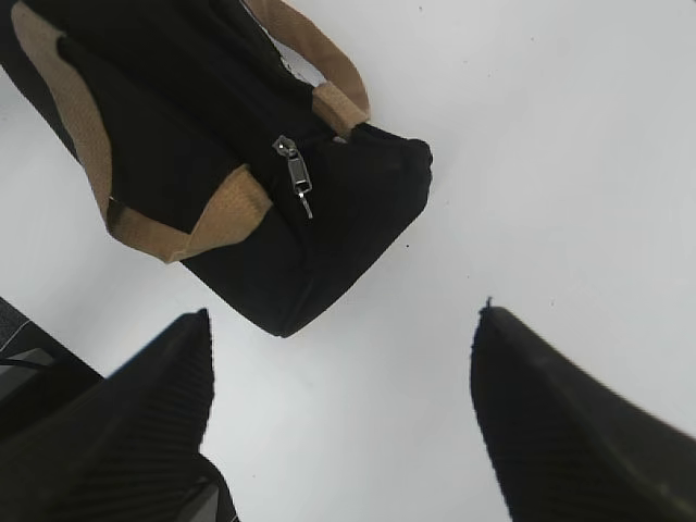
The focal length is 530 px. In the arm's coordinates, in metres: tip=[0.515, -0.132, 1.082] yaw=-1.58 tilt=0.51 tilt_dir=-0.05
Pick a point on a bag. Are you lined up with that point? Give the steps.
Bag: at (186, 121)
Going straight down, the gripper lands at: (329, 305)
Offset right in the picture ≈ -0.074 m
Offset up in the picture ≈ 0.098 m
Picture right, in the arm's axes = (cos(yaw), sin(yaw)) = (cos(-1.58), sin(-1.58)) = (-0.009, -1.000)
Picture up, in the arm's axes = (-sin(yaw), cos(yaw)) = (1.000, -0.009)
Move = offset right × picture right + offset up × picture up = -0.074 × (-0.009, -1.000) + 0.098 × (1.000, -0.009) = (0.099, 0.073) m
Goal = tip + move = (0.515, -0.132) + (0.099, 0.073) = (0.614, -0.059) m
Length of the move = √(0.099² + 0.073²) = 0.123 m
Lined up (within 0.02 m)? 0.123 ≥ 0.02, so no
